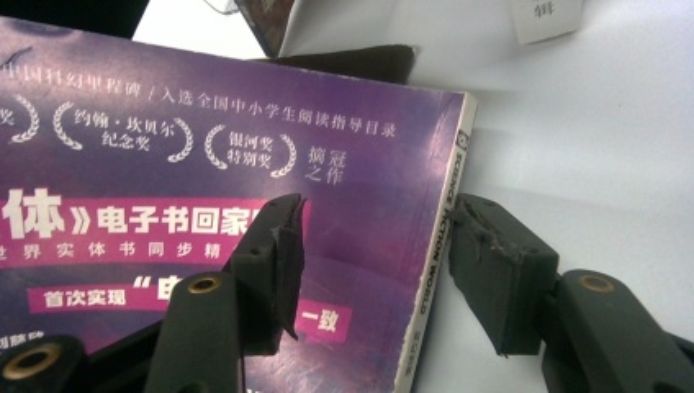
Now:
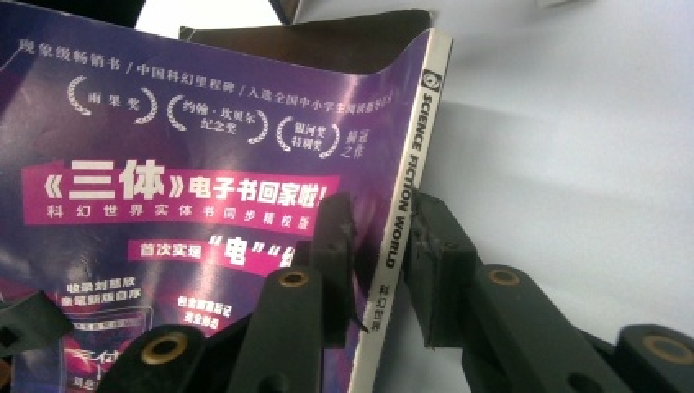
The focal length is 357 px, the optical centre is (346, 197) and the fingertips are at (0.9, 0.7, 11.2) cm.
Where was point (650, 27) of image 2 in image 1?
[628, 65]
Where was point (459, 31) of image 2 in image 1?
[440, 65]
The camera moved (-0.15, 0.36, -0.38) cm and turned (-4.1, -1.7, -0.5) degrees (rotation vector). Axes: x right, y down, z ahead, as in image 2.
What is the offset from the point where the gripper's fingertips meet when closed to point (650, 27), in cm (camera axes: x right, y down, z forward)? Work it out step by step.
Match in image 1: (628, 65)
Lens distortion: small
Corrected for the turn = (628, 65) rotated by (4.1, 1.7, 0.5) degrees = (656, 34)
Disparity in y = 34 - 27 = 7 px, too small to triangulate
Depth ≈ 9.4 cm
Right of the camera = (x - centre x) × depth / focal length = (650 - 346) × 9.4 / 357 = 8.0 cm
Down from the camera = (y - centre y) × depth / focal length = (27 - 197) × 9.4 / 357 = -4.5 cm
Offset = (right, down, depth) - fingertips = (8.0, -4.5, 9.4) - (0.9, 0.7, 11.2) = (7.1, -5.2, -1.8) cm
Would the fingertips close on that exact spot? no
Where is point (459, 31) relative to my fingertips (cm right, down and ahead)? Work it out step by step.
Match in image 1: (440, 65)
Lens distortion: small
Corrected for the turn = (440, 65) rotated by (4.1, 1.7, 0.5) degrees = (456, 35)
Disparity in y = 35 - 31 = 4 px, too small to triangulate
Depth ≈ 12.9 cm
Right of the camera = (x - centre x) × depth / focal length = (459 - 346) × 12.9 / 357 = 4.1 cm
Down from the camera = (y - centre y) × depth / focal length = (31 - 197) × 12.9 / 357 = -6.0 cm
Offset = (right, down, depth) - fingertips = (4.1, -6.0, 12.9) - (0.9, 0.7, 11.2) = (3.2, -6.7, 1.7) cm
Would the fingertips close on that exact spot? no
